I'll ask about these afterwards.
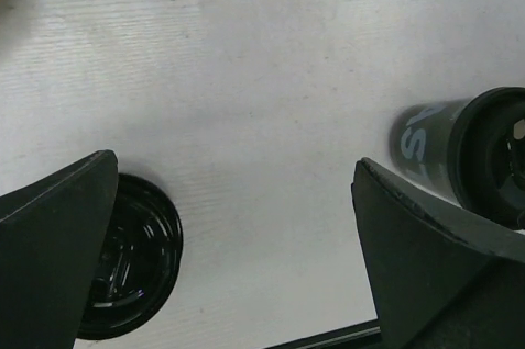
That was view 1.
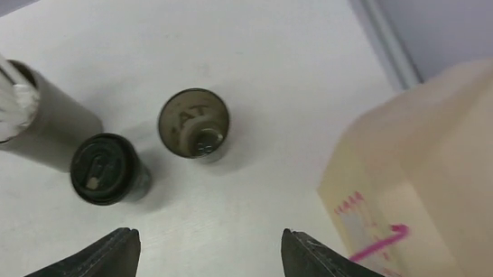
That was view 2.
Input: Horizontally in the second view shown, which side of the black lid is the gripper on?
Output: Right.
